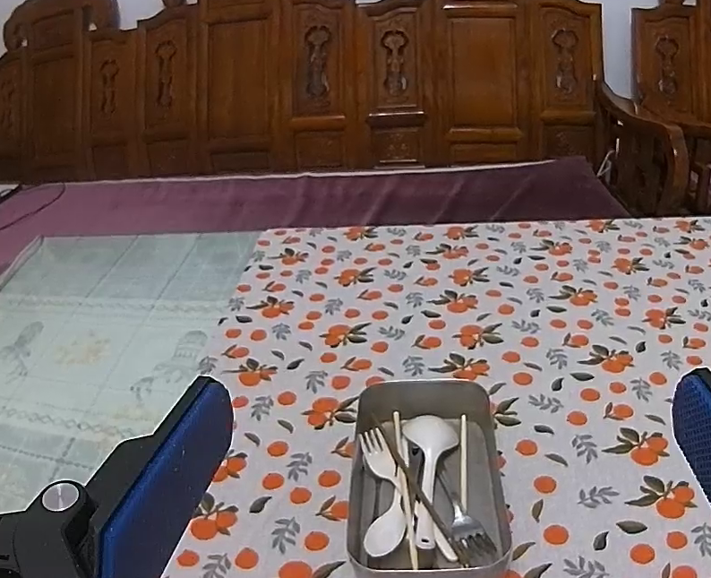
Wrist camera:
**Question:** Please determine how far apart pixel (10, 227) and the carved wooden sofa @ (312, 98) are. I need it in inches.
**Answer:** 38.7

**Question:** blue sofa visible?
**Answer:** no

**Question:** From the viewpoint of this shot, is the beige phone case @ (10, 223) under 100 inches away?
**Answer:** not visible

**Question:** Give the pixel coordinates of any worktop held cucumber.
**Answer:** not in this picture

